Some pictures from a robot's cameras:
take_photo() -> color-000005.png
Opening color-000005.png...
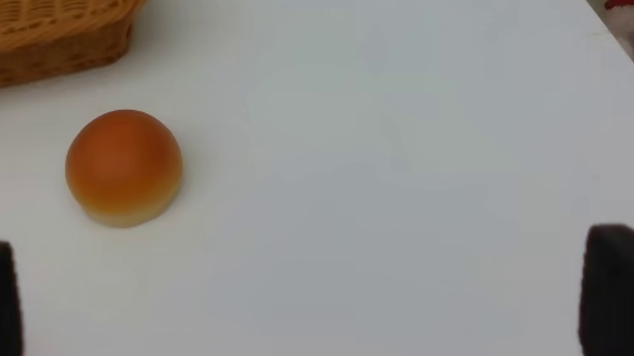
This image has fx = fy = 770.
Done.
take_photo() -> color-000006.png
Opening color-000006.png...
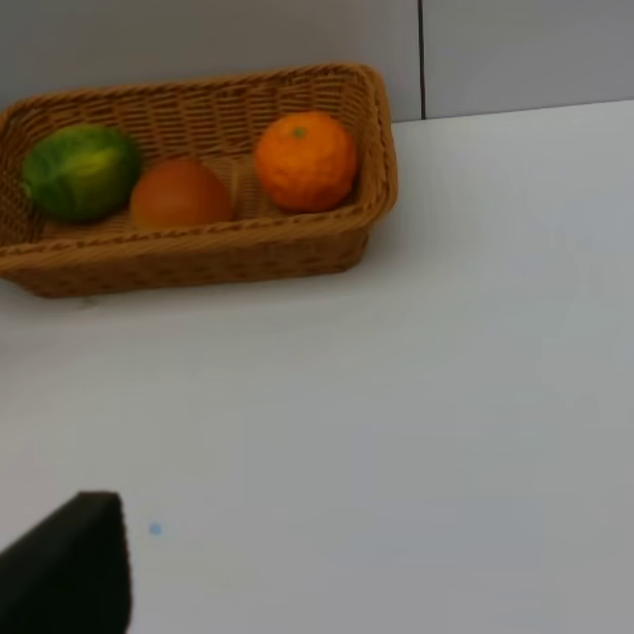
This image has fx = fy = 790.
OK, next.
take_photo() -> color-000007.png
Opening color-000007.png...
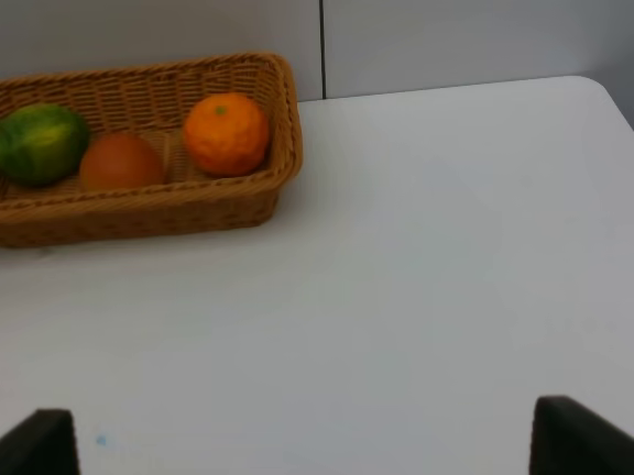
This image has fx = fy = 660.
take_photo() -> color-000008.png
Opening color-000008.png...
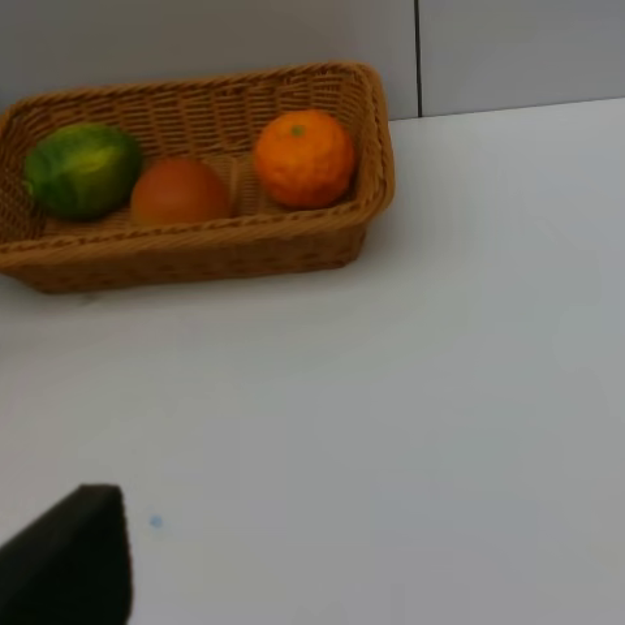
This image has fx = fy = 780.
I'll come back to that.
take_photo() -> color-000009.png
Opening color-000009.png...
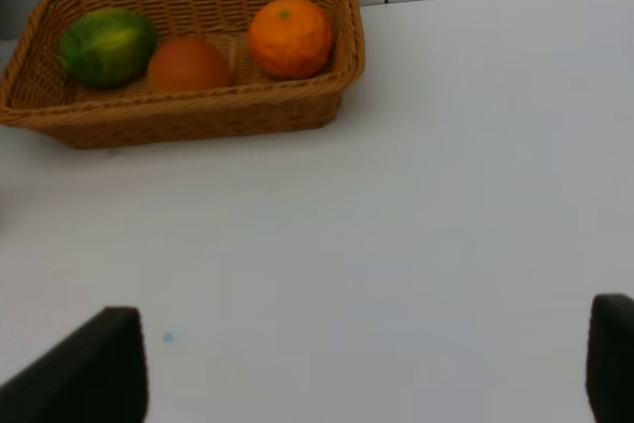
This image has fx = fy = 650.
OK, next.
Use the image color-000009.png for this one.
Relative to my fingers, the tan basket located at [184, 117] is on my left.
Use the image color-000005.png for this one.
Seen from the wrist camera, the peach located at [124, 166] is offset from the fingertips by 88 mm to the left.
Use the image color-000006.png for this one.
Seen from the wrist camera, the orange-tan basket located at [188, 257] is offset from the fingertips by 124 mm to the left.
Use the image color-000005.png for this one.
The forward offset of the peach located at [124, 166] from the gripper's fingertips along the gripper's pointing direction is 286 mm.
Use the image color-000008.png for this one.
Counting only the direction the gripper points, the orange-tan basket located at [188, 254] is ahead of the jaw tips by 409 mm.
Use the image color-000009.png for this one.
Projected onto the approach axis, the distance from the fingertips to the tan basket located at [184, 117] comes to 409 mm.
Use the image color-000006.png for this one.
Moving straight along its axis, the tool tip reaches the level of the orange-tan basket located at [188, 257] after 407 mm.
